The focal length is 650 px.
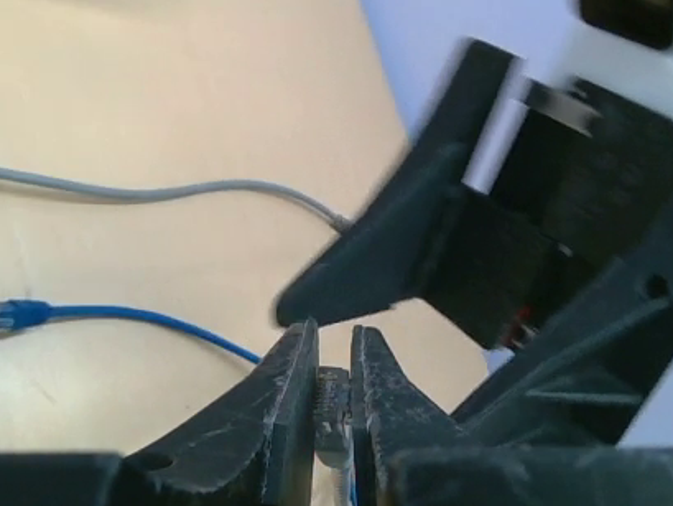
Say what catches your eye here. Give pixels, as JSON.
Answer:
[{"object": "plug", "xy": [333, 431]}, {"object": "blue cable", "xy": [125, 315]}]

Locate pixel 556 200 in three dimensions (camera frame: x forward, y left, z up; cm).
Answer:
(22.4, -7.8, 1.8)

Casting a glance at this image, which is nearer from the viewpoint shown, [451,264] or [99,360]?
[451,264]

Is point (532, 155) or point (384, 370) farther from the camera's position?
point (532, 155)

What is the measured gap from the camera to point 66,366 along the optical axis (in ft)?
1.114

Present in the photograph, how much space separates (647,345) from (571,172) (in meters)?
0.065

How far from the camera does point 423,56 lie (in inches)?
34.38

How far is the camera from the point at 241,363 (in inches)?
17.73

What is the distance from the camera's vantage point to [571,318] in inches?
6.90

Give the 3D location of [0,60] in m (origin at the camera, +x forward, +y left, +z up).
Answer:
(0.372, 0.191, 0.109)

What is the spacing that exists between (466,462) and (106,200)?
1.310 ft

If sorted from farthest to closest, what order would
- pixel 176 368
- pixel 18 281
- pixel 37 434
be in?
pixel 176 368 > pixel 18 281 > pixel 37 434

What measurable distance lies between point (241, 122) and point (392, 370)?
0.467 metres

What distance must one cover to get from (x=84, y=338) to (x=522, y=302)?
0.788ft

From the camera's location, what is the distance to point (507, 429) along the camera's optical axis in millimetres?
175

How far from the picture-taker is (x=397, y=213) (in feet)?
0.709

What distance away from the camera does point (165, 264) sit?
42.3cm

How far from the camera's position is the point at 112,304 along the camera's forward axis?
1.238 feet
